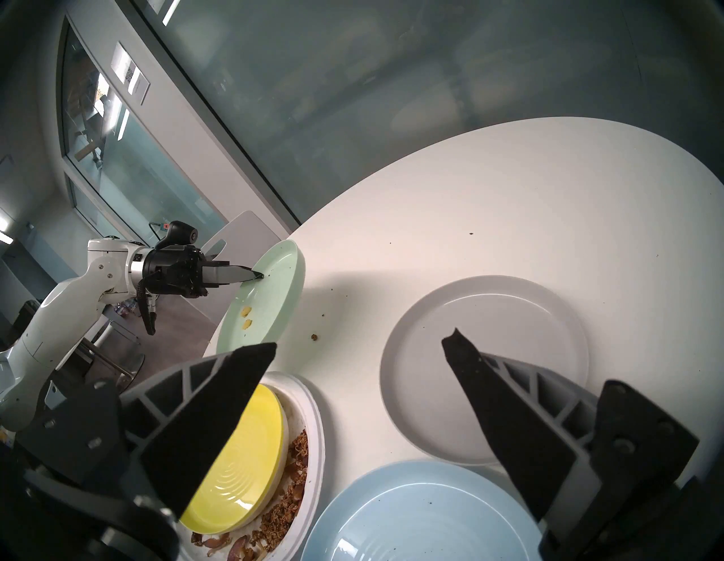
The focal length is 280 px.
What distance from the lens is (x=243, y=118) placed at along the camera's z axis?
105.4cm

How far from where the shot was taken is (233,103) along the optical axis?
3.330 feet

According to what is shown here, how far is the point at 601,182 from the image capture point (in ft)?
1.02

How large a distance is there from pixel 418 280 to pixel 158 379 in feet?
1.09

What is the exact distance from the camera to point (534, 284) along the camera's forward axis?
0.25 meters

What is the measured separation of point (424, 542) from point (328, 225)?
0.61 m

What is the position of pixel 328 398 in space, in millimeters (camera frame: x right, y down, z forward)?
(-34, 143, 309)

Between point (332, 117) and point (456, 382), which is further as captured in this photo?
point (332, 117)

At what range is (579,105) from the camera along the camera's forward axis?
538 millimetres

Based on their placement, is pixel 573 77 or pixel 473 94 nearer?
pixel 573 77

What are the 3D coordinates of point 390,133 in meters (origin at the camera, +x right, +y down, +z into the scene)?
(0.106, -0.454, 0.861)

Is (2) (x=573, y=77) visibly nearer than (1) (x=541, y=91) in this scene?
Yes

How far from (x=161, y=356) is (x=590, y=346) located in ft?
11.65

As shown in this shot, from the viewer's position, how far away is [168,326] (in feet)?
10.83

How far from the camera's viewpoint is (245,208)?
1391 mm

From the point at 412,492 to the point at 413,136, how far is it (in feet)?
2.92

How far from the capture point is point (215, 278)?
0.40 metres

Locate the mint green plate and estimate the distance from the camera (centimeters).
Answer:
(271, 298), 36.9 centimeters
